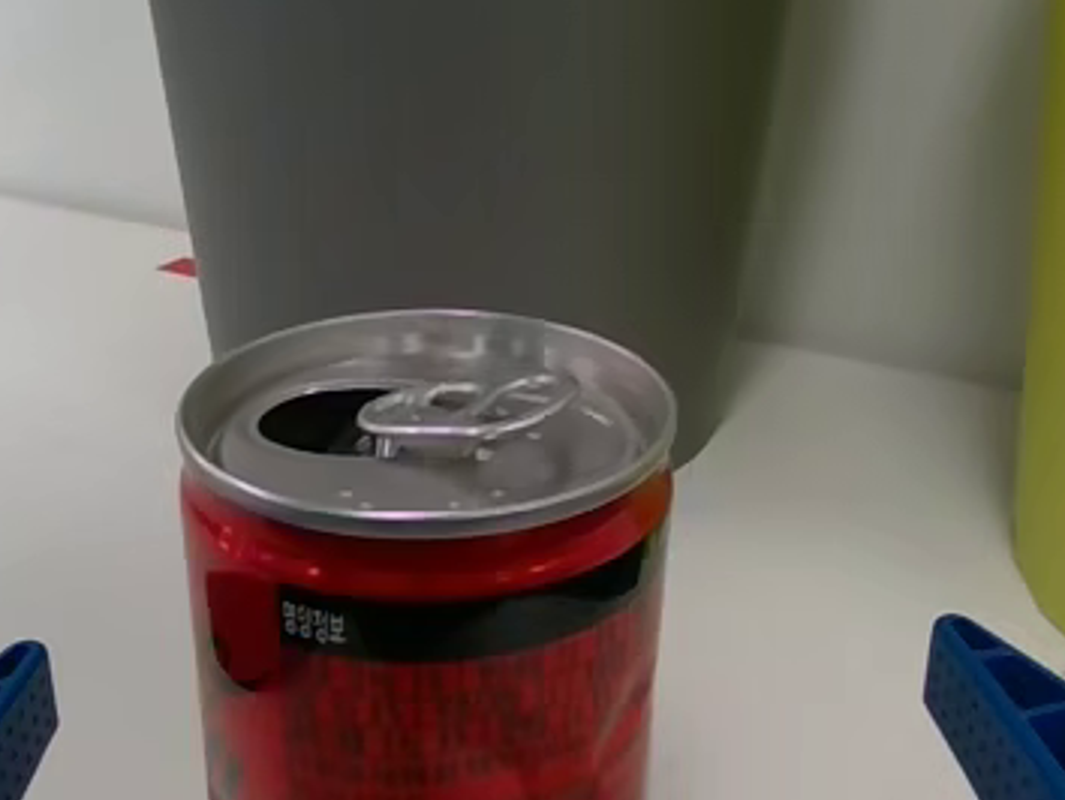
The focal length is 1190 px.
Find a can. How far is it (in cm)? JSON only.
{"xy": [422, 615], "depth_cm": 10.5}
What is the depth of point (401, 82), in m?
0.27
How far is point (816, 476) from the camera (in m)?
0.33
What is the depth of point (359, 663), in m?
0.11
